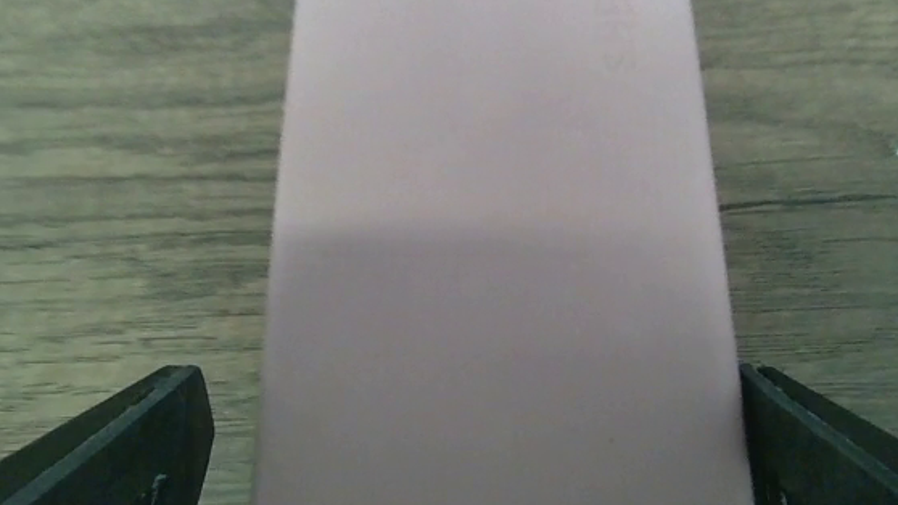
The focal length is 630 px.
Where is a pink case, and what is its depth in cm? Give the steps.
Pixel: (501, 380)
Edge pixels: (274, 233), (720, 233)
Span in pixels = 720 - 274 = 446 px
Actual span ≈ 6.7 cm
Depth = focal length × actual span / span in pixels = 630 × 6.7 / 446 = 9.5 cm
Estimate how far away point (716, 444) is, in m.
0.083
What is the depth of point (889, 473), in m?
0.064
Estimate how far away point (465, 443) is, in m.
0.085
